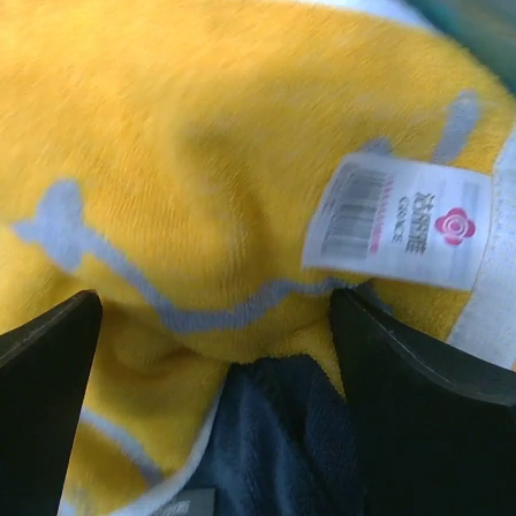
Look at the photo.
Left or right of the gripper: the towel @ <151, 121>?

left

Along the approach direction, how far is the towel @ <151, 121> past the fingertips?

1.5 cm

